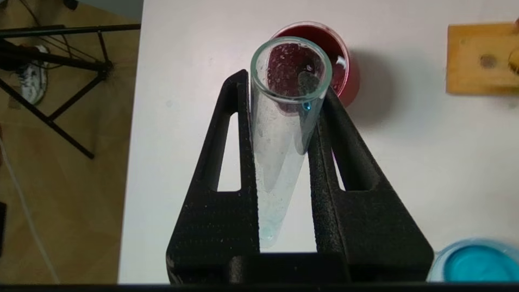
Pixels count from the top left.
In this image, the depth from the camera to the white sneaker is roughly 182.4 cm.
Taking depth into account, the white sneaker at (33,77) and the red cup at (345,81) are 195.0 cm apart.
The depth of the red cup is 29.0 cm.
